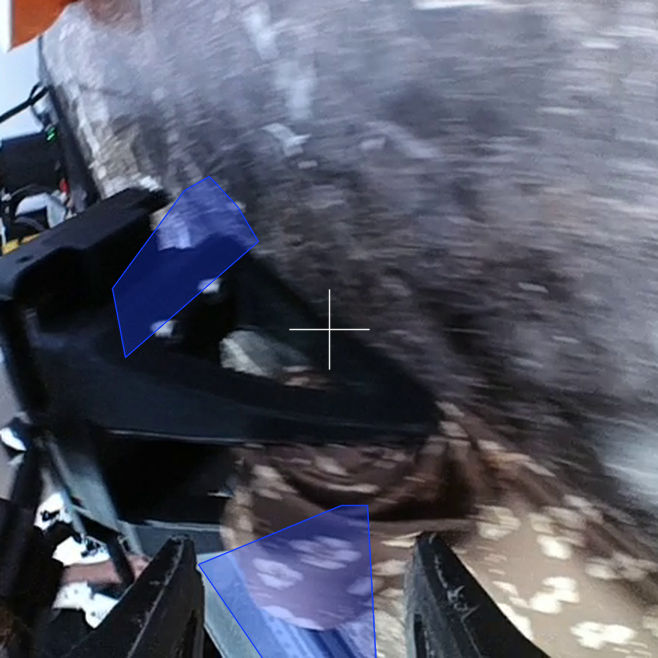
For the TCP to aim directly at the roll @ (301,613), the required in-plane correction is 0.1 centimetres left and 3.0 centimetres down.
